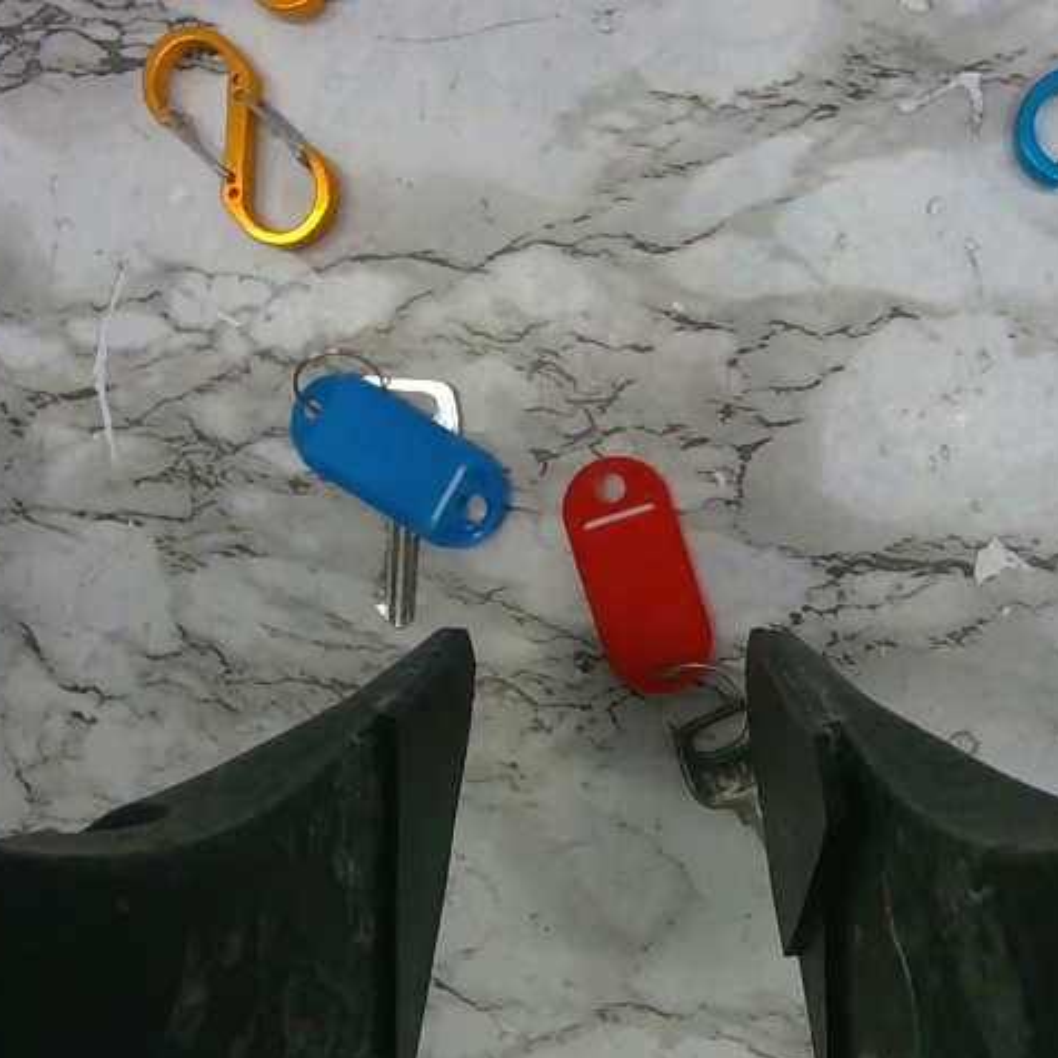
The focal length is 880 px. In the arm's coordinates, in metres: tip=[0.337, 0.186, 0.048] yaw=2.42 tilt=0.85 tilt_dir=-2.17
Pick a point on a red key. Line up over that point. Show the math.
Red key: pixel (636, 574)
Where the gripper would land: (631, 623)
Offset right in the image ≈ 0.001 m
Offset up in the image ≈ 0.010 m
Image right, in the arm's axes = (cos(yaw), sin(yaw)) = (cos(2.42), sin(2.42)) = (-0.751, 0.661)
Image up, in the arm's axes = (-sin(yaw), cos(yaw)) = (-0.661, -0.751)
Move = offset right × image right + offset up × image up = 0.001 × (-0.751, 0.661) + 0.010 × (-0.661, -0.751) = (-0.007, -0.007) m
New position = tip + move = (0.337, 0.186) + (-0.007, -0.007) = (0.330, 0.179) m
Length of the move = √((-0.007)² + (-0.007)²) = 0.010 m
Lined up before moving (within 0.02 m)? 0.010 < 0.02, so yes
